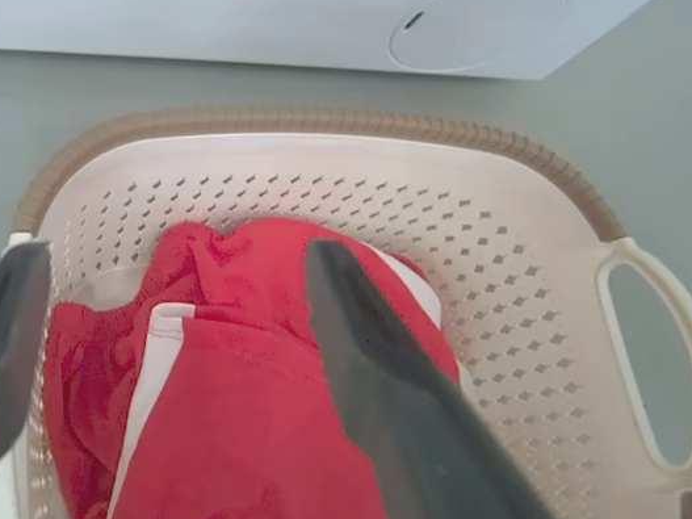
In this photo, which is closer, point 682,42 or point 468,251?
point 468,251

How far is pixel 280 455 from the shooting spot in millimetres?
301

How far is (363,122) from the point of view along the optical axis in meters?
0.306

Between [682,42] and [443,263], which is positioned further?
[682,42]

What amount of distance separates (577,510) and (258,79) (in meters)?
0.299

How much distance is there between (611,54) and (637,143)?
0.082 meters

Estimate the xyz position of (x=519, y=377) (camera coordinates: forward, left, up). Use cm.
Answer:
(38.7, -8.9, -6.2)

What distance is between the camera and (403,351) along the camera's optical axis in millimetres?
82

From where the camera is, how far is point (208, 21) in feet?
1.198

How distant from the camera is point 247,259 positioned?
1.036ft

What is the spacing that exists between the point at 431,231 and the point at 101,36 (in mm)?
226

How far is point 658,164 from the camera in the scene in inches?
21.93

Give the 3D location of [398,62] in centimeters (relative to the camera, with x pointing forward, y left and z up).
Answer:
(45.7, -3.7, 13.8)

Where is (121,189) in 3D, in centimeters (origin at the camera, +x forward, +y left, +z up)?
(28.3, 10.3, 3.1)

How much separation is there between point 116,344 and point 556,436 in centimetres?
22.9

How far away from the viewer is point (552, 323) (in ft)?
1.221

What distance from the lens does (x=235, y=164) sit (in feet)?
0.995

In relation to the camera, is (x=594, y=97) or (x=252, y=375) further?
(x=594, y=97)

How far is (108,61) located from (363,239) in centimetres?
19.8

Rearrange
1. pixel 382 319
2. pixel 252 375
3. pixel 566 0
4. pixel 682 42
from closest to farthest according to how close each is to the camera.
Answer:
pixel 382 319 → pixel 252 375 → pixel 566 0 → pixel 682 42

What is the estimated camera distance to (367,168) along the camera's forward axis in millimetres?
334

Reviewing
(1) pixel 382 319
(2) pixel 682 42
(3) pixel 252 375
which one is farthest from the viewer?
(2) pixel 682 42

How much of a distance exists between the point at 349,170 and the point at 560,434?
0.170m
